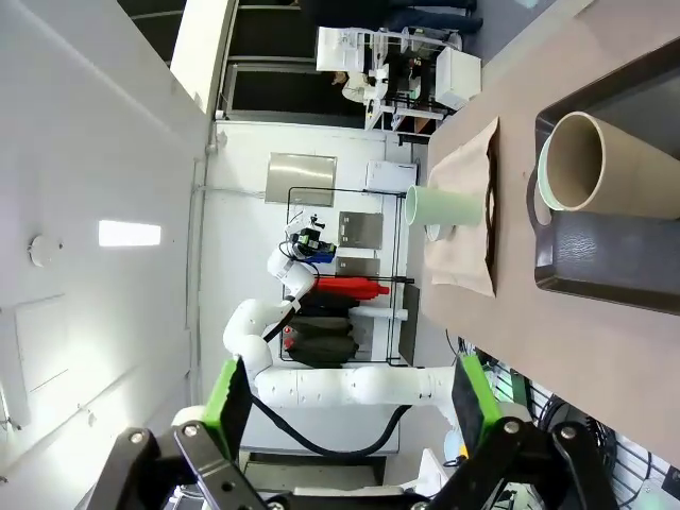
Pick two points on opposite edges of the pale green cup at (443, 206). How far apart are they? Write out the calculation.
Actual size ≈ 7.1 cm
Edges: (443, 224), (444, 191)
Size in pixels = √((444 − 443)² + (224 − 191)²) = 33 px
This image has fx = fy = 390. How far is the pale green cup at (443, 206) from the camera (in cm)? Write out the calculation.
Depth = focal length × actual size / size in pixels = 390 × 7.1 / 33 = 83.9 cm
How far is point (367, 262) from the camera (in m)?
4.450
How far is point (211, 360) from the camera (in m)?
4.191
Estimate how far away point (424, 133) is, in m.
3.571
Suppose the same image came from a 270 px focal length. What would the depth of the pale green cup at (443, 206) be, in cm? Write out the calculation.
Depth = focal length × actual size / size in pixels = 270 × 7.1 / 33 = 58.1 cm
